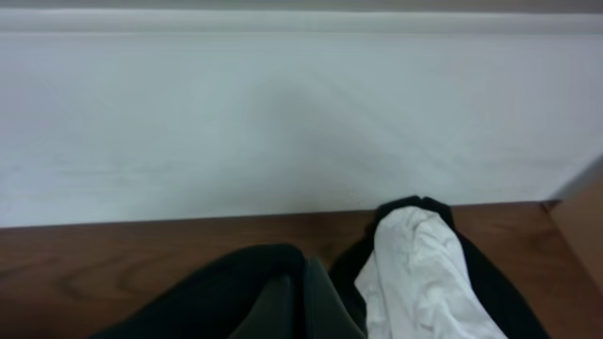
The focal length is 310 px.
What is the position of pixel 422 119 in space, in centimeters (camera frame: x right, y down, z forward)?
(17.1, -6.7, 42.0)

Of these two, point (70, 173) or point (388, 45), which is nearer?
point (388, 45)

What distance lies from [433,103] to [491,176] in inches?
9.51

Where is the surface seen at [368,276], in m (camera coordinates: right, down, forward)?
(0.113, 0.174, 0.491)

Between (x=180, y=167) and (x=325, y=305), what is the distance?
1.400ft

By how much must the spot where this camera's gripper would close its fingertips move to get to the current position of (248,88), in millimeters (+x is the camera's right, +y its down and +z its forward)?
(-58, -128, 261)

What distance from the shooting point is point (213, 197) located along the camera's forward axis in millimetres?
516

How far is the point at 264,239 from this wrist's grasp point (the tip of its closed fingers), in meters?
0.464

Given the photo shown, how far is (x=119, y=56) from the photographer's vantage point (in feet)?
1.021

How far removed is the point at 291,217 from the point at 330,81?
297mm

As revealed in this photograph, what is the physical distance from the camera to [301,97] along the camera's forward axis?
1.225ft

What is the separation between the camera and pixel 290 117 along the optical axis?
39.6 centimetres

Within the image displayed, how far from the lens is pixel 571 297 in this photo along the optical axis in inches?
19.84

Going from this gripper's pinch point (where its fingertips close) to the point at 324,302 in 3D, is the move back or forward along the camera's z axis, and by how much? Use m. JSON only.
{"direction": "back", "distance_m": 0.028}

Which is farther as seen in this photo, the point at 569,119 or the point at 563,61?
the point at 569,119

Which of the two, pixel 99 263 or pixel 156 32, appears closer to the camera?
pixel 156 32

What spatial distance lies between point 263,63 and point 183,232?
356 millimetres

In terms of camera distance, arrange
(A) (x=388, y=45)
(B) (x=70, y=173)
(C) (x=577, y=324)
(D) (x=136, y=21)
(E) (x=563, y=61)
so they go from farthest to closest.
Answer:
(C) (x=577, y=324) → (B) (x=70, y=173) → (E) (x=563, y=61) → (A) (x=388, y=45) → (D) (x=136, y=21)

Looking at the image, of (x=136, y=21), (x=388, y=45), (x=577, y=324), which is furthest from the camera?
(x=577, y=324)

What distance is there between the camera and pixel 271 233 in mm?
554

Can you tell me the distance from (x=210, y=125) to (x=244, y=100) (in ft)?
0.200

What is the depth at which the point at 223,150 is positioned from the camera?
431 millimetres

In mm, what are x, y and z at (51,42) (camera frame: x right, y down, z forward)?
(-240, -122, 294)

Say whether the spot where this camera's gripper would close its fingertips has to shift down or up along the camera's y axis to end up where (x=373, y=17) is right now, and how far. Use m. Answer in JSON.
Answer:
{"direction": "up", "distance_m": 0.188}

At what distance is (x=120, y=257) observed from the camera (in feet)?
1.678

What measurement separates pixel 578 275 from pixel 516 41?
0.450 m

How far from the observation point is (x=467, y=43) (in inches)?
13.28
